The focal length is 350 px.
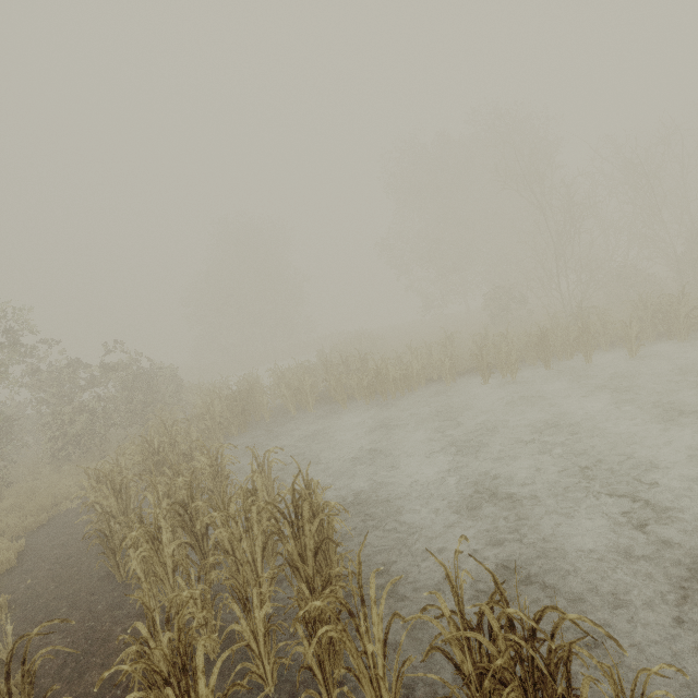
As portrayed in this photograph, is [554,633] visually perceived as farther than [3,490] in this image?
No

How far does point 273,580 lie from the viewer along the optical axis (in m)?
4.93

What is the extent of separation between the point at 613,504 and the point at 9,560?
12178mm

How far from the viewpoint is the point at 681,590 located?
3.95 m

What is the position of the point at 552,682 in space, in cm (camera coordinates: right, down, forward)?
(136, 224, 234)

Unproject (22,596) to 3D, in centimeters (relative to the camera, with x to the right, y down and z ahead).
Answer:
(-618, 468, 661)

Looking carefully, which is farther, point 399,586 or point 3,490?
point 3,490

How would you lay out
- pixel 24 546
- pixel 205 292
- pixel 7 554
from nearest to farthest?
pixel 7 554 → pixel 24 546 → pixel 205 292

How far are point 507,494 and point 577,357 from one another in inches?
389

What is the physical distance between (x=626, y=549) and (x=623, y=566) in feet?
1.14

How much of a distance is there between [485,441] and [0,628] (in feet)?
32.6

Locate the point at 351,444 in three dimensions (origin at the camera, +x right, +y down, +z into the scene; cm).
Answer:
(8, 285, 1041)

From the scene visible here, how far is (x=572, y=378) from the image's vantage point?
11617 mm

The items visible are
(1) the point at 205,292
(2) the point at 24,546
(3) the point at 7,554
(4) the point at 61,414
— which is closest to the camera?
(3) the point at 7,554

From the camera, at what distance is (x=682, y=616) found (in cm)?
368

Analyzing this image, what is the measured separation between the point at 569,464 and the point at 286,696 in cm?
613

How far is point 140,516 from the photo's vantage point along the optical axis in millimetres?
5891

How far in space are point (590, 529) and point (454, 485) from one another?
239 cm

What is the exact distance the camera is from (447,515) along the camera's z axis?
6.17m

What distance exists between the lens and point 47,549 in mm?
8227

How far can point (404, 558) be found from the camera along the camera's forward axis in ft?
17.6
